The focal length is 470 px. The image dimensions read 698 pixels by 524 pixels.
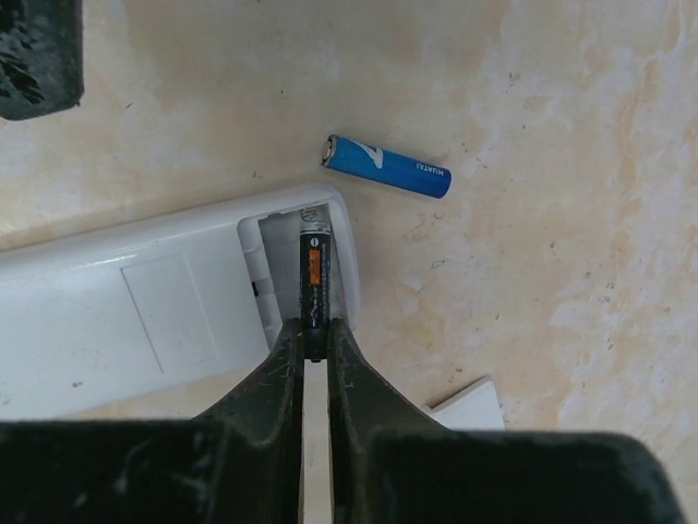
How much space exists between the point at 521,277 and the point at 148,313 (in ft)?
0.464

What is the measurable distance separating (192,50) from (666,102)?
17.0 cm

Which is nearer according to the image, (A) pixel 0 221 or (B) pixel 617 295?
(A) pixel 0 221

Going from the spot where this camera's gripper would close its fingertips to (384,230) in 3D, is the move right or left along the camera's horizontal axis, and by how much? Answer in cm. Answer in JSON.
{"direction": "right", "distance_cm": 2.2}

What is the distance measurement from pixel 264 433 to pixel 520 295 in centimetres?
15.4

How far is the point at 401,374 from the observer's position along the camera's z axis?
19.7 centimetres

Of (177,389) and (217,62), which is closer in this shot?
(217,62)

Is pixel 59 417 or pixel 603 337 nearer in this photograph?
pixel 59 417

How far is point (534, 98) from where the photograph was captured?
6.43 inches

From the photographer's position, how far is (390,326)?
0.185m

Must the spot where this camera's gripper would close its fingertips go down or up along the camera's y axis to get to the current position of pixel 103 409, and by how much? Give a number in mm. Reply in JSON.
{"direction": "down", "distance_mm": 32}

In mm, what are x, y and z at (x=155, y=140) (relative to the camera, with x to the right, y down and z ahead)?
(-57, -36, 136)

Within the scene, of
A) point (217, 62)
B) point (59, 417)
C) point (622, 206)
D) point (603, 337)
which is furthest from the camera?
point (603, 337)

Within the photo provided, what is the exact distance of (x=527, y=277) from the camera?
194 millimetres

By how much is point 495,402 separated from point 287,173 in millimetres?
140

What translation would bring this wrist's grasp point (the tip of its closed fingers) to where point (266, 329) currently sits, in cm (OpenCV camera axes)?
(-1.8, 0.1, 0.7)

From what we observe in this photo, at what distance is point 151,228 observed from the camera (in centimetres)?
13.2

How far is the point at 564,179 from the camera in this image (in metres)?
0.180

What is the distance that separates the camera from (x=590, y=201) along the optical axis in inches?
7.39

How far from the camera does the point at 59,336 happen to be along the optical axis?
133mm

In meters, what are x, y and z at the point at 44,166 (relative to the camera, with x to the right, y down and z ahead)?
(-0.087, -0.027, 0.130)

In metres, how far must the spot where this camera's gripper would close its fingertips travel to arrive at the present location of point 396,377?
0.062

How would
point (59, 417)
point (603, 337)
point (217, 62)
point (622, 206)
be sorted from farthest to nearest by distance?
point (603, 337) > point (622, 206) > point (59, 417) > point (217, 62)

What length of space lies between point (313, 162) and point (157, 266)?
0.058 meters

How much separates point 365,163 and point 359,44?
3.5 centimetres

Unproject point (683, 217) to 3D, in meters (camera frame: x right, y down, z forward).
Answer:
(0.143, -0.019, 0.205)

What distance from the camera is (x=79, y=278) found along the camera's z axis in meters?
0.128
